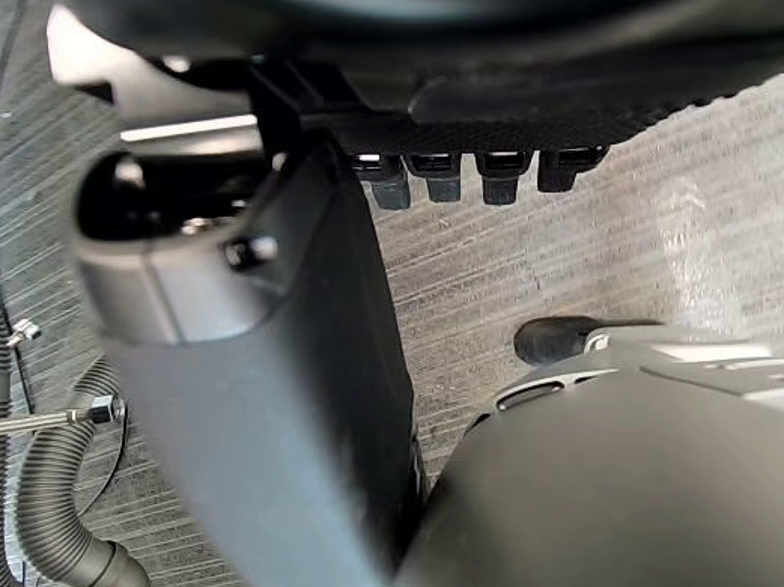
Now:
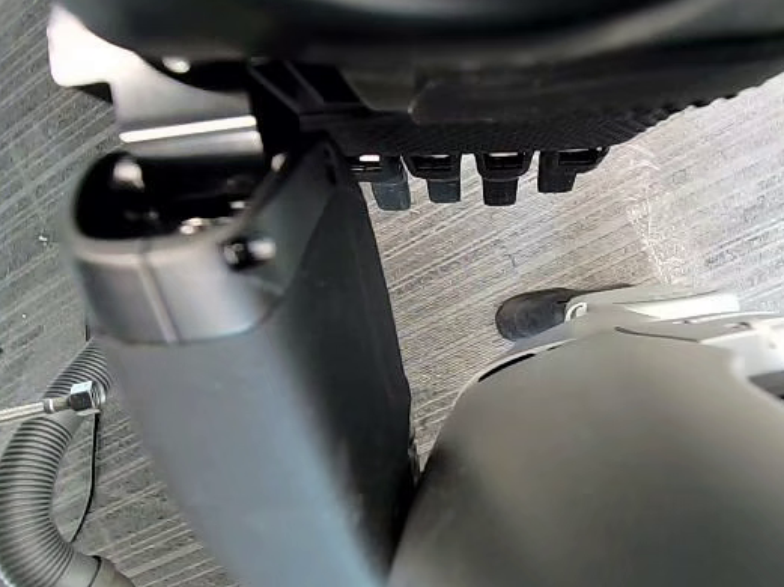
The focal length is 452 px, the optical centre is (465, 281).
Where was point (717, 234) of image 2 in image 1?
[757, 280]
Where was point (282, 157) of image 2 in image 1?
on the gripper
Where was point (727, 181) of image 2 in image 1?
[776, 225]
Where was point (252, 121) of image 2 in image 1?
on the gripper
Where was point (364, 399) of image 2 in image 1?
on the gripper
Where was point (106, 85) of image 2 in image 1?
on the gripper
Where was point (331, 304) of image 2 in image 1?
on the gripper
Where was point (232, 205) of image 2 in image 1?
on the gripper
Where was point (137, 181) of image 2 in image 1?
on the gripper
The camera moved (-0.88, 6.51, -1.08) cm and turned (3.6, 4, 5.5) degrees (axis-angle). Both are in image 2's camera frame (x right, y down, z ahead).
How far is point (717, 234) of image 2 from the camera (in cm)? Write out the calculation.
In image 1: (757, 280)
Lens distortion: small
With the camera's turn undone = (757, 280) rotated by (-3.6, -4, -5.5) degrees = (714, 282)
Parallax in y = 282 − 234 = 48 px
Pixels from centre = 282 − 281 = 1 px
Depth = (focal length × move down − pixels from centre × move ahead) ÷ parallax = (452 × 6.51 − 1 × (-1.08)) ÷ 48 = (2942.52 − (-1.08)) ÷ 48 = 2943.6 ÷ 48 = 61.3 cm
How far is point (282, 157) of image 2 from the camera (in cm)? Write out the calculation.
In image 1: it moves with the camera, so can't triangulate
Depth by eye ≈ 5.9 cm
